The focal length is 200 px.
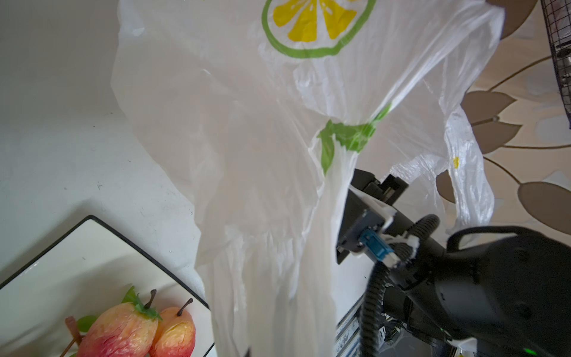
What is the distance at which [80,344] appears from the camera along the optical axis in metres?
0.182

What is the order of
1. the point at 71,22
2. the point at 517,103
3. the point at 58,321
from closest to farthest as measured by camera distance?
the point at 58,321, the point at 71,22, the point at 517,103

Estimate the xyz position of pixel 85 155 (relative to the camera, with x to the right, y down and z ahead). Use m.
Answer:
(-0.234, -0.025, 0.232)

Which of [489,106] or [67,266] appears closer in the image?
[67,266]

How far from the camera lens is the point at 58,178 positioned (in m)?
0.218

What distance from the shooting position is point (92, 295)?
0.711 feet

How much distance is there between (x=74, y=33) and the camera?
0.784 feet

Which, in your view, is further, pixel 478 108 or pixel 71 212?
pixel 478 108

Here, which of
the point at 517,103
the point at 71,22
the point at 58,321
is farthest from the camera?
the point at 517,103

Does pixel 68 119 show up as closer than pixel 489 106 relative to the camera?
Yes

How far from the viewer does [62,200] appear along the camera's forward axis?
21.8 cm

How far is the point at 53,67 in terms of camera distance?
0.743 feet

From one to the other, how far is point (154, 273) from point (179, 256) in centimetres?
3.2

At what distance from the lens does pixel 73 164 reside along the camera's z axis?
22.6 cm

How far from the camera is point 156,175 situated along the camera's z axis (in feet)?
0.879

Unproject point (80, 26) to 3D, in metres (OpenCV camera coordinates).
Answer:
(-0.251, -0.174, 0.243)

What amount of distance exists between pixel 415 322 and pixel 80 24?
2.286 feet

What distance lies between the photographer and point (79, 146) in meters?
0.230

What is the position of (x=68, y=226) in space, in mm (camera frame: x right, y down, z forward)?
(-239, 49, 218)

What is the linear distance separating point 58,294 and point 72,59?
24.6 cm

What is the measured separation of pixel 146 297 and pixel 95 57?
11.21 inches

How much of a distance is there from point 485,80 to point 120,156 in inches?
28.93

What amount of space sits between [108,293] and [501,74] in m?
0.794
